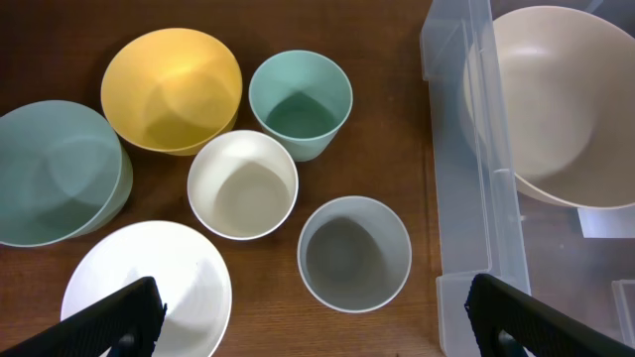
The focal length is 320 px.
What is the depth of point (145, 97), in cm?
31.6
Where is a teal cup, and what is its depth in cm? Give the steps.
Pixel: (64, 162)
Edge pixels: (66, 101), (66, 238)
Apparent span = 238 − 101 = 137 px
Physical span ≈ 11.7 cm
Depth = focal length × physical span / apparent span = 320 × 11.7 / 137 = 27.3 cm
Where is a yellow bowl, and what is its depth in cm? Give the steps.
Pixel: (173, 79)
Edge pixels: (159, 150), (183, 29)
Apparent span = √((183 − 159)² + (150 − 29)²) = 123 px
Physical span ≈ 11.4 cm
Depth = focal length × physical span / apparent span = 320 × 11.4 / 123 = 29.7 cm
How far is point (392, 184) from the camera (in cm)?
31.7
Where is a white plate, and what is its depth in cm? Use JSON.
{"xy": [157, 248], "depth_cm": 26.8}
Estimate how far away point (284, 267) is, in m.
0.289
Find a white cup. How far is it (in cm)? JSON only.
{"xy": [243, 174], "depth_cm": 29.4}
